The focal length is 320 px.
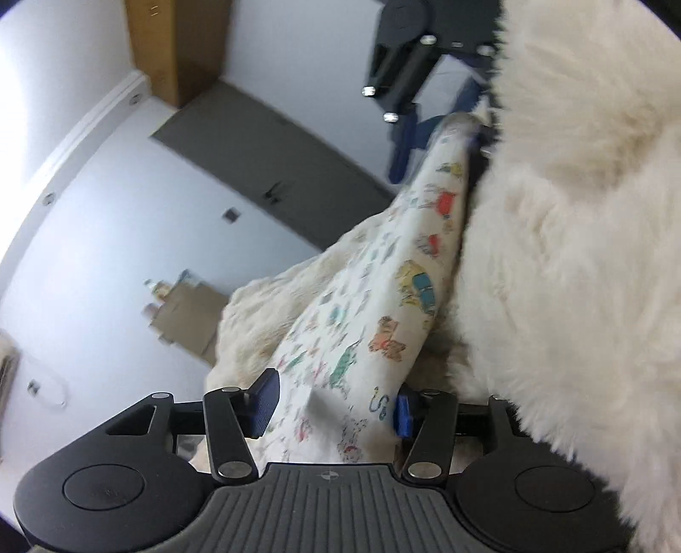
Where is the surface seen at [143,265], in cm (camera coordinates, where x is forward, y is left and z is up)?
(199.3, 133.3, 28.3)

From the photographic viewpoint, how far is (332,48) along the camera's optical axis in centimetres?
159.4

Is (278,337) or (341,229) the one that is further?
(341,229)

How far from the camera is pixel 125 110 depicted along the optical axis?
74.32 inches

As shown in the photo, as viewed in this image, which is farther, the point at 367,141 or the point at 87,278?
the point at 367,141

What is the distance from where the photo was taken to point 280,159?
2.373m

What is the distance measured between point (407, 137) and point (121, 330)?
90.99 inches

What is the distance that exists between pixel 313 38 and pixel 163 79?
3.969ft

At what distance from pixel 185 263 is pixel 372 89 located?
2.198m

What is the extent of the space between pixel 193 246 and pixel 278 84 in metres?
1.468

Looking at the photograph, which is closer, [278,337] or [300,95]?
[278,337]

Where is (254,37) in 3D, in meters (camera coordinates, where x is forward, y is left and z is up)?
(1.712, 0.572, 1.993)

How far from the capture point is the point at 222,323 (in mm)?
811

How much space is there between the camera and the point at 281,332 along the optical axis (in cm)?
57.0

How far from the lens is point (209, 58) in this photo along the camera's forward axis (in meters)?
1.873

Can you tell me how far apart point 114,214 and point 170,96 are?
3.512 ft

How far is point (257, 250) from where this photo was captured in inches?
89.21

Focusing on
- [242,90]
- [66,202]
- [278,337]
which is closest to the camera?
[278,337]

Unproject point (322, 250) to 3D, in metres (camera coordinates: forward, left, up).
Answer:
(2.415, 0.067, 0.414)

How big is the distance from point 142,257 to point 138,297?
289 mm

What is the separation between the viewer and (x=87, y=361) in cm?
178.5

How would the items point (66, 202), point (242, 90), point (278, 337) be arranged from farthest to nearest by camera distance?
point (242, 90), point (66, 202), point (278, 337)

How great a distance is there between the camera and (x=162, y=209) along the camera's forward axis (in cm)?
206.3
